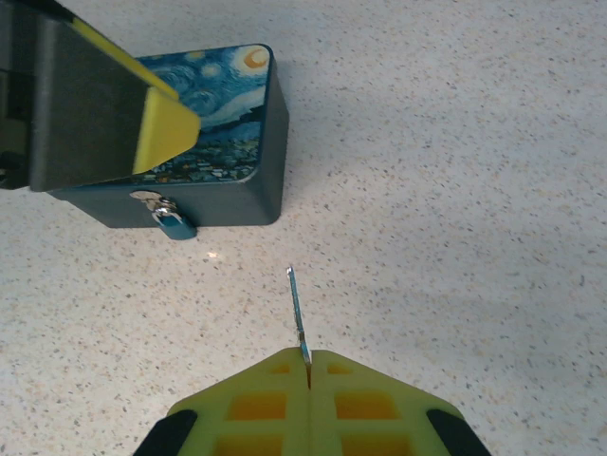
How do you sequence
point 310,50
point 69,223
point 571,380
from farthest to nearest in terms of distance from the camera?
1. point 310,50
2. point 69,223
3. point 571,380

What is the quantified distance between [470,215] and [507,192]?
36 mm

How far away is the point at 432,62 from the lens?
356 millimetres

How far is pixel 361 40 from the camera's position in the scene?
0.383 metres

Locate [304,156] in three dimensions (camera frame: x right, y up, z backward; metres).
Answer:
(0.000, 0.068, -0.336)

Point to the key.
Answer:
(298, 318)

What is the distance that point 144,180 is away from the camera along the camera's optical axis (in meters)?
0.259

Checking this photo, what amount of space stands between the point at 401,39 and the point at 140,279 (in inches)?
13.38

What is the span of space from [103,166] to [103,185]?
14.0 cm

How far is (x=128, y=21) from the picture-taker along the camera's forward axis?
18.22 inches

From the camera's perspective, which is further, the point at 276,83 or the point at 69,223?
the point at 69,223

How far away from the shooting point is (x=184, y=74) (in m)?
0.295

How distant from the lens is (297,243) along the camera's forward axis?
0.303 m

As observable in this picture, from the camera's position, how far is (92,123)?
132 mm

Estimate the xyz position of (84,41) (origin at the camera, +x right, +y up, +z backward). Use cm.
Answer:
(-7.3, 6.3, -12.1)

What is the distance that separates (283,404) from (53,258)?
0.350 metres

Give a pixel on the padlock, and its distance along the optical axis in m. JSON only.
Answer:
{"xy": [173, 224], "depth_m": 0.299}

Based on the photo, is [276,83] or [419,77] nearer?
[276,83]

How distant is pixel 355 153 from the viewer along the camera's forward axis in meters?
0.329
